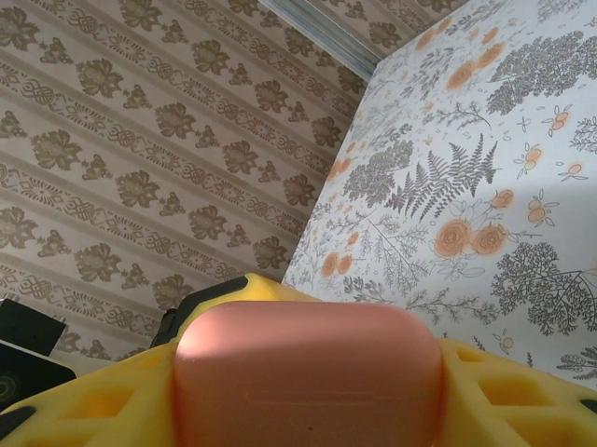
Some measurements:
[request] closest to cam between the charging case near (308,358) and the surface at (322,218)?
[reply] The charging case near (308,358) is closest.
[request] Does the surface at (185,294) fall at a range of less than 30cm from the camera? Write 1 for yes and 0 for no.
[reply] 0
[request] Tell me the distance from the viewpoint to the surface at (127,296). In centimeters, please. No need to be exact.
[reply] Maybe 63cm.
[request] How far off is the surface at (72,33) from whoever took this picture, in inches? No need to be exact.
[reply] 24in from the camera.
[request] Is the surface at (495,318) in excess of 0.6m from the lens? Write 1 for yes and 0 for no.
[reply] 0
